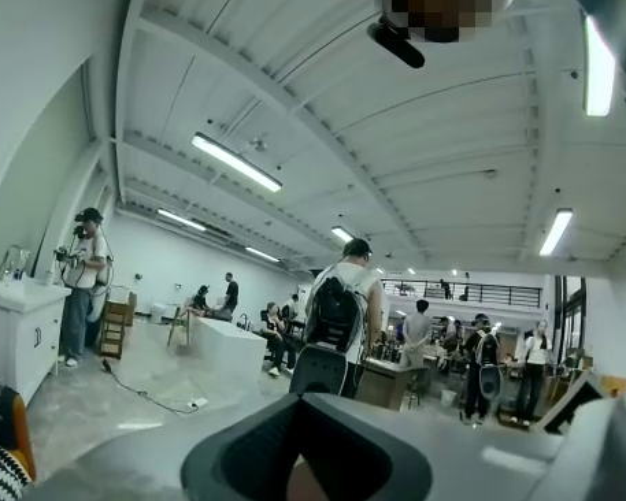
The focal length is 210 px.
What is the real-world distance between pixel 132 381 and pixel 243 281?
10.255ft

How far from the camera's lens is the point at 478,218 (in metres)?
2.400

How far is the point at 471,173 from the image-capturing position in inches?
72.05

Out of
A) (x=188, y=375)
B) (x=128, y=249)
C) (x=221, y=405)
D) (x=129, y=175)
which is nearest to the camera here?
(x=221, y=405)

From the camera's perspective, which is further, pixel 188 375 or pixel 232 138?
pixel 232 138

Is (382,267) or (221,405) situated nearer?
(221,405)

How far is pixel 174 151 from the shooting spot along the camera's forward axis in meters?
2.352

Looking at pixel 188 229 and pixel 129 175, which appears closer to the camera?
pixel 129 175

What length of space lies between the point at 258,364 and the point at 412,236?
3107 mm

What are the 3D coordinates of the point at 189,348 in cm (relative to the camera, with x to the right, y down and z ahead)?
(-197.8, 152.3, 271.5)

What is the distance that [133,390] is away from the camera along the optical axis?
3.567ft

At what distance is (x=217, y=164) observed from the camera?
260.3 centimetres

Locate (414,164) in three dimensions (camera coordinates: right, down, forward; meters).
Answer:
(1.031, -0.896, 2.015)

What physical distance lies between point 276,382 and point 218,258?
3.158 m

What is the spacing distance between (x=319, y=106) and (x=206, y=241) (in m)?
3.674

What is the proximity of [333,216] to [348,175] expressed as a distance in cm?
129.1

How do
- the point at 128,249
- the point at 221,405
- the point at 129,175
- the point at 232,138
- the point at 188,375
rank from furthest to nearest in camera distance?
the point at 128,249 > the point at 129,175 > the point at 232,138 > the point at 188,375 > the point at 221,405

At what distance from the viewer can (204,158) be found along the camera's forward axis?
2.480 metres

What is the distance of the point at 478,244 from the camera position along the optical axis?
294.1cm

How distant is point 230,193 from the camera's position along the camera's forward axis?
2.923m

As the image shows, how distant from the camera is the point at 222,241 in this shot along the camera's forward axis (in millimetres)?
4340

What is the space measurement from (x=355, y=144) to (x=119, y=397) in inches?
118.70

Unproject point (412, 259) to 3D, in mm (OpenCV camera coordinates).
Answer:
(1965, 131, 3920)
